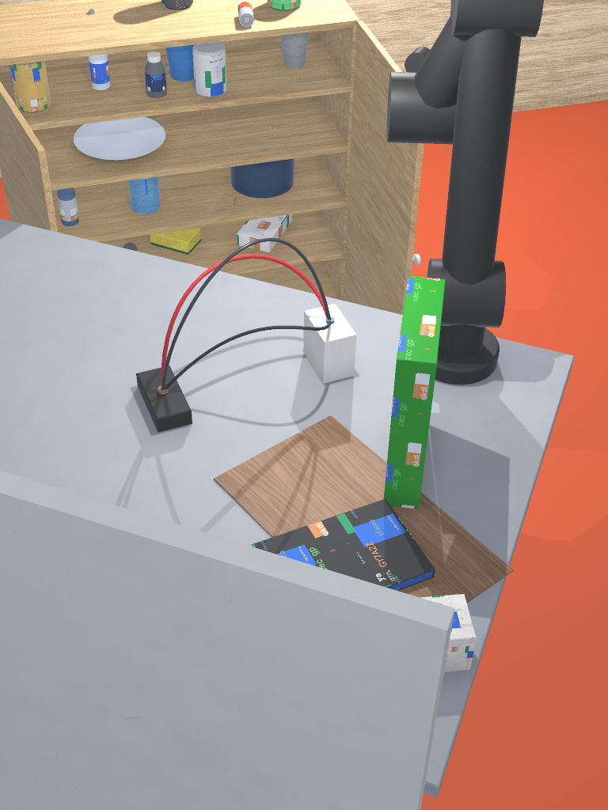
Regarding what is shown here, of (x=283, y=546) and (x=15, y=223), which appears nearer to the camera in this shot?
(x=283, y=546)

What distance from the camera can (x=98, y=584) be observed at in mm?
887

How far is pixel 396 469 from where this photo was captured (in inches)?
63.08

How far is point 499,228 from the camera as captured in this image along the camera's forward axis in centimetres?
343.6

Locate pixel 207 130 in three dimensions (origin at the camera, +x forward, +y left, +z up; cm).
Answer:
(285.2, 24.3, 68.7)

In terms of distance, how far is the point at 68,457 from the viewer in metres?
1.721

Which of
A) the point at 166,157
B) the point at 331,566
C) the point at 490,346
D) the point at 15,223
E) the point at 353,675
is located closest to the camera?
the point at 353,675

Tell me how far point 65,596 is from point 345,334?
963mm

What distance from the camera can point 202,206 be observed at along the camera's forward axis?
2887 mm

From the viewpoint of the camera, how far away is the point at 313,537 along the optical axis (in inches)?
62.48

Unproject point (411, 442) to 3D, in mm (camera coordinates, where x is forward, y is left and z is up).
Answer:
(1563, -147, -52)

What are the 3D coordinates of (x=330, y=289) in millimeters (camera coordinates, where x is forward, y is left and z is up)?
(3172, -74, 323)

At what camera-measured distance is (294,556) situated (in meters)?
1.561

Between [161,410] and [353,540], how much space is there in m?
0.381

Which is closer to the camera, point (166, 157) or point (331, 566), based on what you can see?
point (331, 566)

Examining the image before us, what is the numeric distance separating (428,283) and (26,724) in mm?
817

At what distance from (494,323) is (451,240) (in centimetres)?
15.3

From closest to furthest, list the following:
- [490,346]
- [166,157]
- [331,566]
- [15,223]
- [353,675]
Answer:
[353,675]
[331,566]
[490,346]
[15,223]
[166,157]

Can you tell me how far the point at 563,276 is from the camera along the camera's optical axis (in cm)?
325.9

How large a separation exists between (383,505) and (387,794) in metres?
0.722

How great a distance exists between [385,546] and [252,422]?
12.98 inches

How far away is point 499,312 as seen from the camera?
177.0cm

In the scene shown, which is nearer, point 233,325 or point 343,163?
point 233,325
